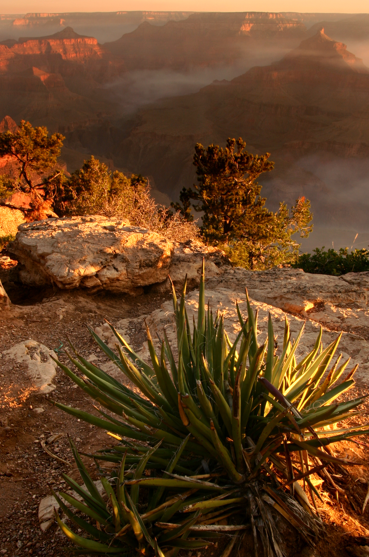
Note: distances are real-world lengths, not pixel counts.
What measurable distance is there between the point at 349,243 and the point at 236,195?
53.2m

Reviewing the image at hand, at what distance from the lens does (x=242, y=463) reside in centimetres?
176

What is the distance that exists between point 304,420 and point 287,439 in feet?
0.70

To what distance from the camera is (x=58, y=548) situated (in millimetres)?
1959

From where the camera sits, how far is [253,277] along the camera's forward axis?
694 cm

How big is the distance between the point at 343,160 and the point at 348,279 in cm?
8118

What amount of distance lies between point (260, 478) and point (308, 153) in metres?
85.8

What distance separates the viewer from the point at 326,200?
75.2 meters

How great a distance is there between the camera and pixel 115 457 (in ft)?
6.17

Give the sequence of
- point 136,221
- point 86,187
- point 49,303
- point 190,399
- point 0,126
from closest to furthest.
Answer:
point 190,399 → point 49,303 → point 136,221 → point 86,187 → point 0,126

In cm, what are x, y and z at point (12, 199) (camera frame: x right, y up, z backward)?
(-981, 448, -2178)

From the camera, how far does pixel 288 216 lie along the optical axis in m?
18.4

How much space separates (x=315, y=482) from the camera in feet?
6.76

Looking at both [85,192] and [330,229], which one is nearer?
[85,192]

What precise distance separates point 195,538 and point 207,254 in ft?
22.1

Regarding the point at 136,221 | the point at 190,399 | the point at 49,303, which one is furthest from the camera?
the point at 136,221

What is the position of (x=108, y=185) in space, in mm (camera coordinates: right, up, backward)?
(-3349, 4110, -17039)

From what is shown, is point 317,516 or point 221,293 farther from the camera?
point 221,293

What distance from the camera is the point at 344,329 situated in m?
4.98

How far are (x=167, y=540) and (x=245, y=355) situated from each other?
2.79 ft

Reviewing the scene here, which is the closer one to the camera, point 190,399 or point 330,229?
point 190,399

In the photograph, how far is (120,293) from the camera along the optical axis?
21.5ft

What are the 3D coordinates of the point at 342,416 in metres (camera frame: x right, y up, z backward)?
(0.79, -0.69, -1.87)
